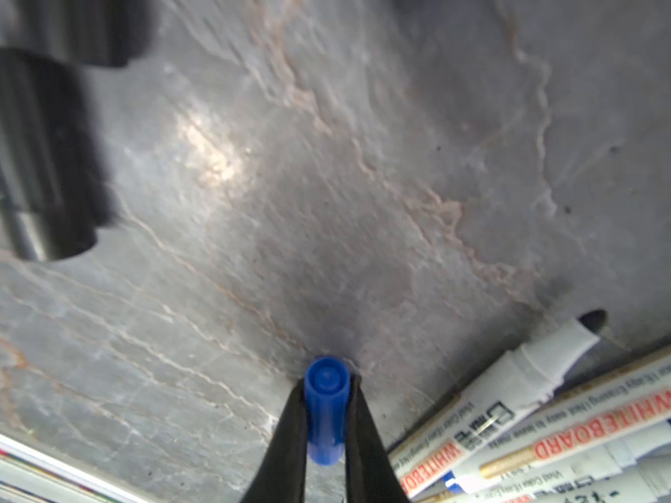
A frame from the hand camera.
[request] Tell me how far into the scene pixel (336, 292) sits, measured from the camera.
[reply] 3.0in
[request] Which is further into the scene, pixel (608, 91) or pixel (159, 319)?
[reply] pixel (159, 319)
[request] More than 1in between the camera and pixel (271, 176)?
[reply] yep
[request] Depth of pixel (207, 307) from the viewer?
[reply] 3.0in
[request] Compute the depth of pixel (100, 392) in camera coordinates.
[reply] 3.8in
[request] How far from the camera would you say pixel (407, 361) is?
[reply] 3.6in
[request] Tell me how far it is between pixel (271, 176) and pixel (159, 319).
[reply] 2.1in
